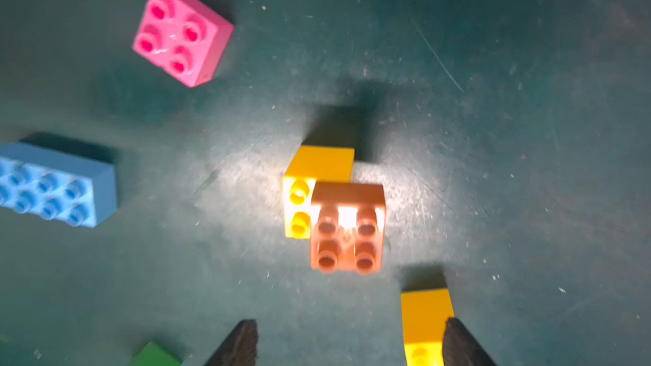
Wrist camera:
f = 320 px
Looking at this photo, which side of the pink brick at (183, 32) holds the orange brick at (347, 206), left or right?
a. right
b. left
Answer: a
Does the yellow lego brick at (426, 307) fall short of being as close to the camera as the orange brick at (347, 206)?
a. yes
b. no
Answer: a
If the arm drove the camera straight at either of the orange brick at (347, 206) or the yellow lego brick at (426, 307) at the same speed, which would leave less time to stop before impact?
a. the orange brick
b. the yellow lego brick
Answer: a
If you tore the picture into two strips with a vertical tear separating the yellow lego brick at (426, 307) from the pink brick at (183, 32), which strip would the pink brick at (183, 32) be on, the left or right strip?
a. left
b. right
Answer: a
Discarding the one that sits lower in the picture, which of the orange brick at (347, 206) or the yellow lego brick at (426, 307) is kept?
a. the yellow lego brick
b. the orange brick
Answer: b
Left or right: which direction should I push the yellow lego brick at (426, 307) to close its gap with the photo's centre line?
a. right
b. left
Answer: b
